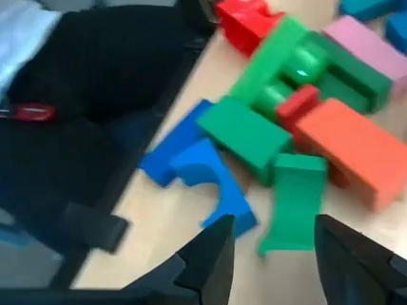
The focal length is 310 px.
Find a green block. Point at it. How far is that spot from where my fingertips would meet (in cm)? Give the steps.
Where the fingertips would meet: at (274, 225), depth ≈ 10.9 cm
Green block: at (289, 204), depth ≈ 18.9 cm
Ahead = object depth − fingertip depth = 18.9 − 10.9 = 8.0 cm
Right of the fingertips ≈ 1.7 cm
Down from the fingertips ≈ 0.1 cm
Straight-line distance = √(ahead² + right² + down²) = √(8.0² + 1.7² + 0.1²) = 8.2 cm
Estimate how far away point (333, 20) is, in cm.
26.4
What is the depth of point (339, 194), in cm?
19.6
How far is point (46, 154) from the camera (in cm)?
46.1
